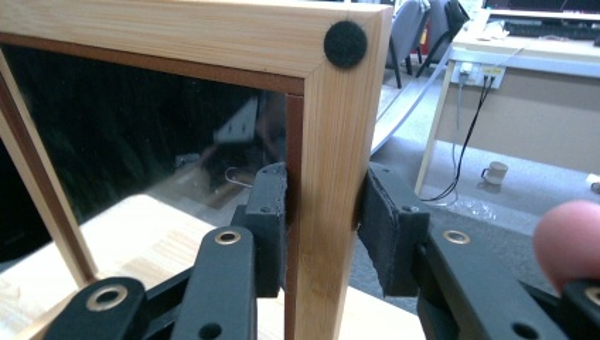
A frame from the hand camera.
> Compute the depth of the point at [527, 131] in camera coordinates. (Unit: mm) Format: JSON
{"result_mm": 1191}
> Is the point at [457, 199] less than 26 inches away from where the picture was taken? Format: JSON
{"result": false}
